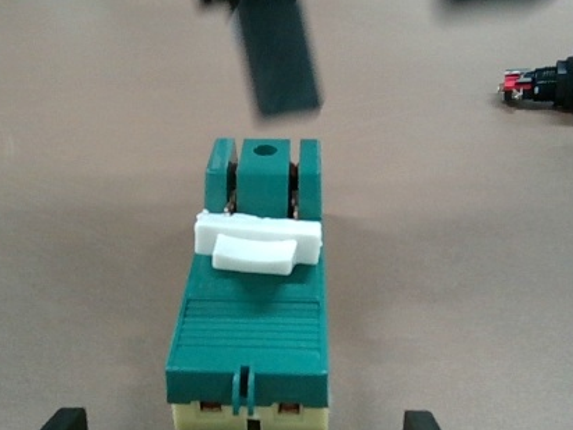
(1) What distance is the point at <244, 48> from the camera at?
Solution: 19.9 centimetres
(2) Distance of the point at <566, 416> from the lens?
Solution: 16.0 centimetres
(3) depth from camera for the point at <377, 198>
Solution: 26.5 centimetres
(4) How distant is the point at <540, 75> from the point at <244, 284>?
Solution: 28.3 centimetres
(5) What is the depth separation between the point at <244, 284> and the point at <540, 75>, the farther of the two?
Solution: 19.0 centimetres
